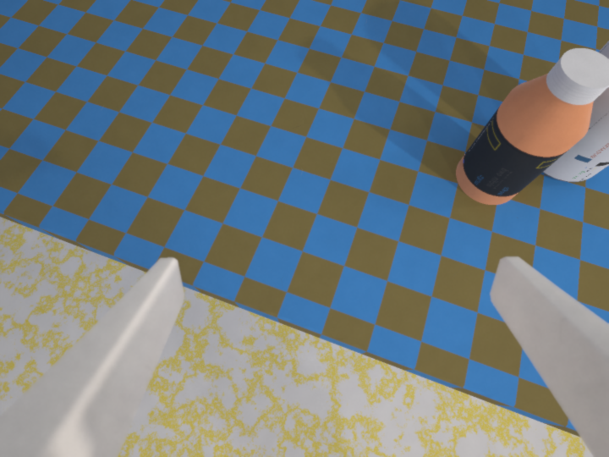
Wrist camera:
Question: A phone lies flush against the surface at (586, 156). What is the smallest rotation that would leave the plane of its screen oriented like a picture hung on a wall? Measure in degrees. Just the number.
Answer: 0

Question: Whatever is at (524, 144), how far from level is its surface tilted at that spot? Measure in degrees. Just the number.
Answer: 90

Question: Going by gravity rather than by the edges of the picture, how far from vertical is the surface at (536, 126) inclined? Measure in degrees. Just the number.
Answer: 30

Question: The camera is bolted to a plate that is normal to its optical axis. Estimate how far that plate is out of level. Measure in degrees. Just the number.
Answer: 23

